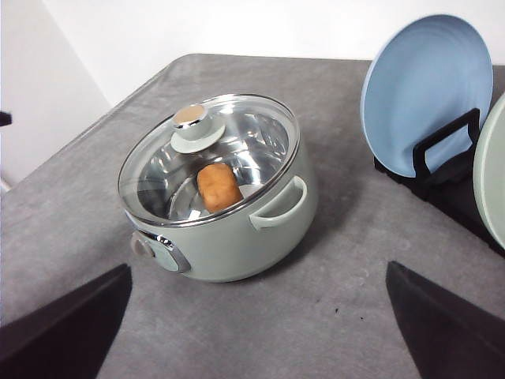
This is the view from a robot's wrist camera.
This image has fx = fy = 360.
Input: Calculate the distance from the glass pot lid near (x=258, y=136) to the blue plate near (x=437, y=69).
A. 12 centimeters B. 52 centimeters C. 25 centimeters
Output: C
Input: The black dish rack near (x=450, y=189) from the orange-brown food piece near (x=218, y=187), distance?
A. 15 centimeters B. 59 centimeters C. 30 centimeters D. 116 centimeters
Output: C
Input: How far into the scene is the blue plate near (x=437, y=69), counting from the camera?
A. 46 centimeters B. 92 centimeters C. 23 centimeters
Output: A
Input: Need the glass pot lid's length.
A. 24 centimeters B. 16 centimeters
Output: A
